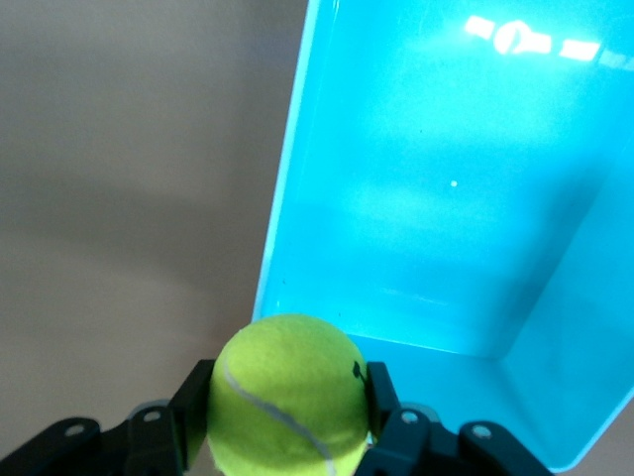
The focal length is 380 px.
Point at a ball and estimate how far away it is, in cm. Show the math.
Position in the image: (289, 393)
Opposite edges: (209, 395), (366, 395)
Apparent size = 366 - 209 = 157 px
Real size ≈ 5.6 cm
Distance = focal length * real size / apparent size = 380 * 5.6 / 157 = 13.6 cm
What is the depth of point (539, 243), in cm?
30.2
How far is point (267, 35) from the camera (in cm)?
23.9
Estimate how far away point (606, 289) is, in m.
0.26
